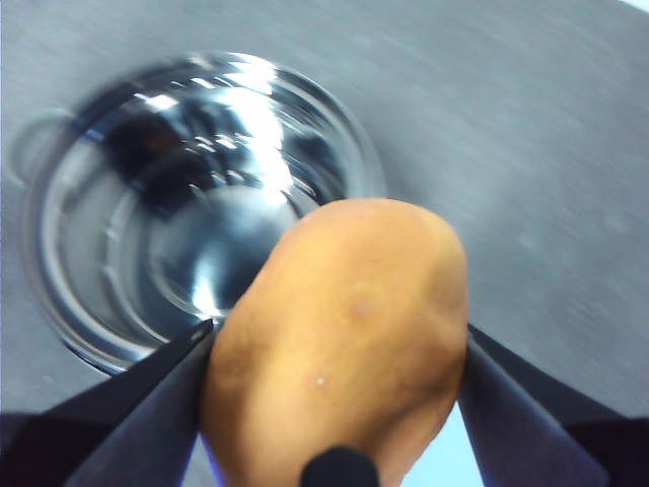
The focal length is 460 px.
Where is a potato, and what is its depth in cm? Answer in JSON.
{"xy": [341, 349], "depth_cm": 9.7}
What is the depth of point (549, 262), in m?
0.44
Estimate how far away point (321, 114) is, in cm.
33.4
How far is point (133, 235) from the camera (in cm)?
39.5
